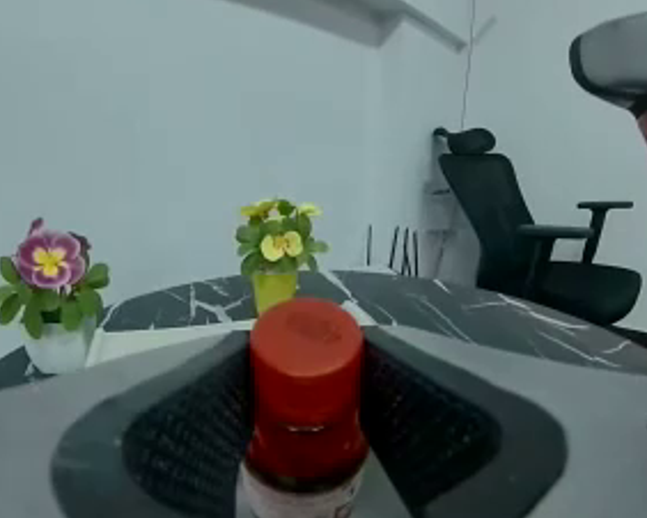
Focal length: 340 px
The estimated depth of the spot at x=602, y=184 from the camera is 147 centimeters.
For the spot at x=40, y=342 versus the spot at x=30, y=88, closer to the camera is the spot at x=40, y=342.
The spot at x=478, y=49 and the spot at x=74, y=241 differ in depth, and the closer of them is the spot at x=74, y=241.
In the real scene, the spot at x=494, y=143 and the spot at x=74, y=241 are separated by 181 centimeters, point to point.
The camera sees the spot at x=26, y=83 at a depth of 47 centimeters.
